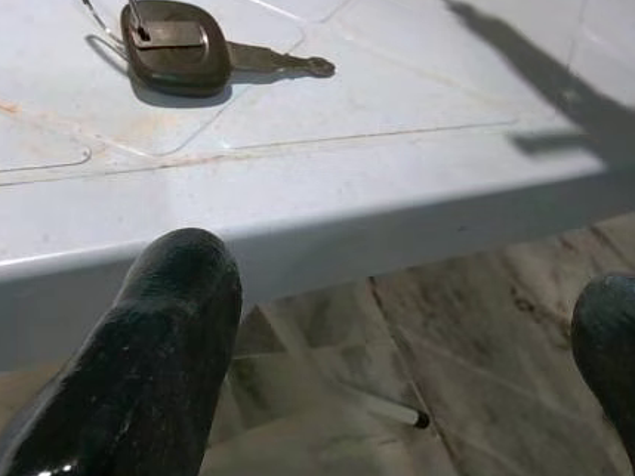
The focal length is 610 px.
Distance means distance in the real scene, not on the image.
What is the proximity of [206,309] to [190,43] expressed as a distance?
13.3cm

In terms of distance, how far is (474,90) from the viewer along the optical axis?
25.3 cm

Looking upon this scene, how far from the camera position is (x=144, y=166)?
175 mm

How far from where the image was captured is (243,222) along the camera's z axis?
17.5cm

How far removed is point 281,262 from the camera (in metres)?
0.189

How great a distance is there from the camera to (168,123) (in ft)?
0.619

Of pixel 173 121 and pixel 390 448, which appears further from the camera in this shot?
pixel 390 448

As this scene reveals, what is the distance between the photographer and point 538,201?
232 millimetres

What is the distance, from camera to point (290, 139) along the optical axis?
201 millimetres

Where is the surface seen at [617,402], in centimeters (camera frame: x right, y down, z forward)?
(4.5, 2.5, 8.5)

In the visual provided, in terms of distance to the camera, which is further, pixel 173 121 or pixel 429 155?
pixel 429 155

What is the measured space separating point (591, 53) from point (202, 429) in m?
0.313

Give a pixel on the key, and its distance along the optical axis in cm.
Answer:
(175,45), 19.2 cm

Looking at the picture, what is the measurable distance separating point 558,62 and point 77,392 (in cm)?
29.6

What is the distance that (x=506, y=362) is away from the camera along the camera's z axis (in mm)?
1063

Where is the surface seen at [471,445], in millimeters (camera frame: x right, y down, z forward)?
(246, 333, 935)

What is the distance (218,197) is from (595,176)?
0.158 metres

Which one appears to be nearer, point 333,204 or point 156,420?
point 156,420
